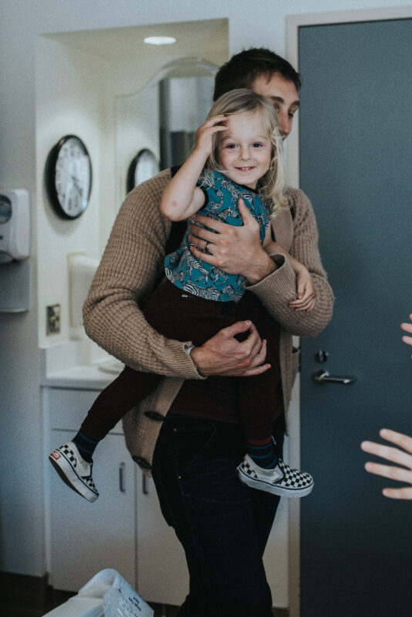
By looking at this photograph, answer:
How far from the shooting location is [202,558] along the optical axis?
1.45 m

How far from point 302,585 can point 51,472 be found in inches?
40.6

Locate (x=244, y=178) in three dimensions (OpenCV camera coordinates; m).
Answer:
(0.09, -0.29, 1.60)

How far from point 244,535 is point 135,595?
26 cm

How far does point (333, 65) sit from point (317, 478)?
1415mm

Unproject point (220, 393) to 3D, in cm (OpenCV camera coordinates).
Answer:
(3, 19, 158)

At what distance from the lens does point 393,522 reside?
242cm

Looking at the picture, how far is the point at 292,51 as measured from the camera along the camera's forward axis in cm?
240

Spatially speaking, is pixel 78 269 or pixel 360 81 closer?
pixel 360 81

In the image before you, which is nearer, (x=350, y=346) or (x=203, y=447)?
(x=203, y=447)

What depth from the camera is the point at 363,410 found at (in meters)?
2.42

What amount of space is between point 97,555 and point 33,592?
31cm

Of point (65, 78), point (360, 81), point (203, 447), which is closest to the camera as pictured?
point (203, 447)

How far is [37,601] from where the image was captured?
2.69 m

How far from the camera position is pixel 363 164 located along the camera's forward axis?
7.85ft

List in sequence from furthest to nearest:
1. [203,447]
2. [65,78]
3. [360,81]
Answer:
[65,78] > [360,81] > [203,447]

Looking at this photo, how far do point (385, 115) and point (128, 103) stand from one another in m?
1.16

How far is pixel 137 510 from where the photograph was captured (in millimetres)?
2616

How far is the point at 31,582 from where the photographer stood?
2.71 metres

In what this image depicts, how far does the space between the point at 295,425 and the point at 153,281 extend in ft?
3.45

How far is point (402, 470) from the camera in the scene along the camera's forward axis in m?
1.03

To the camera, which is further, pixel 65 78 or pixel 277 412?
pixel 65 78

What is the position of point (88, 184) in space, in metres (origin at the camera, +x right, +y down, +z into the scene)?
(-0.50, -0.52, 2.95)
